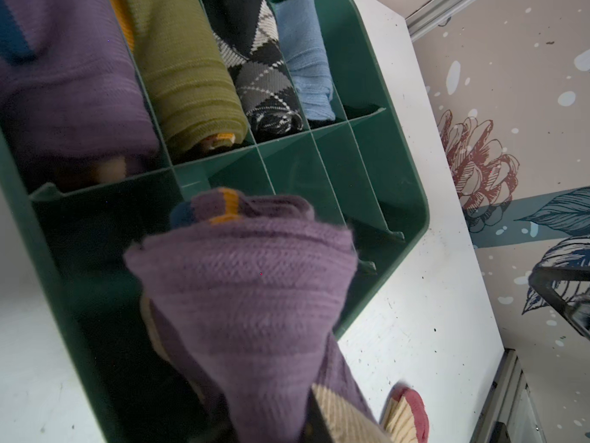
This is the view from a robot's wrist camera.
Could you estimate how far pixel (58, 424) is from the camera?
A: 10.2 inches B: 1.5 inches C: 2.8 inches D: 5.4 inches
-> D
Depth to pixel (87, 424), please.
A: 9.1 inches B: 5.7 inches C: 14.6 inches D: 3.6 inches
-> B
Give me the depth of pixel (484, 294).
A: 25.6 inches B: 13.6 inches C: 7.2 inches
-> A
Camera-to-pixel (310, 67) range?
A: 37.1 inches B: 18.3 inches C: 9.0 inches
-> C
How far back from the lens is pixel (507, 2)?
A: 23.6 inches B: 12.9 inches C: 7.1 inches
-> A
